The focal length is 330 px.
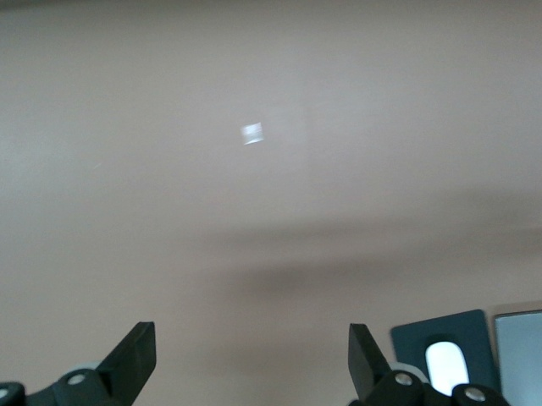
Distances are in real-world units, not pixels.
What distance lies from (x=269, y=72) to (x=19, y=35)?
433 mm

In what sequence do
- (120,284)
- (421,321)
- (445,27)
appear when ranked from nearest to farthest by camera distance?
(445,27) → (421,321) → (120,284)

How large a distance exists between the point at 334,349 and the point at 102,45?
65.9 centimetres

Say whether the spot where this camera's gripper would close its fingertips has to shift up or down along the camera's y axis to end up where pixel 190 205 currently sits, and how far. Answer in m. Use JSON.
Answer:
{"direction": "up", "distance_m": 0.065}

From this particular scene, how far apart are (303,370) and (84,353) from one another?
0.418 metres

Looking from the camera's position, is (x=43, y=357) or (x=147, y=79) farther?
(x=43, y=357)

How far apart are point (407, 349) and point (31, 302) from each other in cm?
69.8

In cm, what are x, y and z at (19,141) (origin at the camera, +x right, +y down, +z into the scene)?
(-45.5, -11.6, 58.1)

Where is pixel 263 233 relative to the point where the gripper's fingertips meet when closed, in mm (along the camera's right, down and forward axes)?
(-7, -16, 401)

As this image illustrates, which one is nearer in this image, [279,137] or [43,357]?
[279,137]

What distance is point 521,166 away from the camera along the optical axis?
20.36 inches

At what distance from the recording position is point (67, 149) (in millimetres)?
576

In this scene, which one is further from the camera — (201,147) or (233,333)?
(233,333)

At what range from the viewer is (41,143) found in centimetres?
57.8

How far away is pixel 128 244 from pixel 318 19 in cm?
49.8

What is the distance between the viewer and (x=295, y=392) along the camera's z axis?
0.595 m

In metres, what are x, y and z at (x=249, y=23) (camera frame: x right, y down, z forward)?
(-0.039, -0.295, 0.523)

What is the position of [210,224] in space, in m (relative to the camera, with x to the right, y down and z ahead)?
(-0.110, 0.031, 0.571)

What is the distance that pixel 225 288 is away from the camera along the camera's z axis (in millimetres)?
582

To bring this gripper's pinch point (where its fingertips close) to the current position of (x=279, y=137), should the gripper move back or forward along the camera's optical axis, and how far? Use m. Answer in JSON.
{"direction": "forward", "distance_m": 0.379}

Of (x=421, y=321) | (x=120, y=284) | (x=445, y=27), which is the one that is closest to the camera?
(x=445, y=27)

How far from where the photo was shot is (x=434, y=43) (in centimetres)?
50.5

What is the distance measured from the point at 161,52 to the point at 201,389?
1.990ft

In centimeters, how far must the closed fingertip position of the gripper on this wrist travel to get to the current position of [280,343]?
46.1

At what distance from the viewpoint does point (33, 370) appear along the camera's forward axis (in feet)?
2.087

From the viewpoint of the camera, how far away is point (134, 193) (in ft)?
1.888

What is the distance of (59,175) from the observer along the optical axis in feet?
1.912
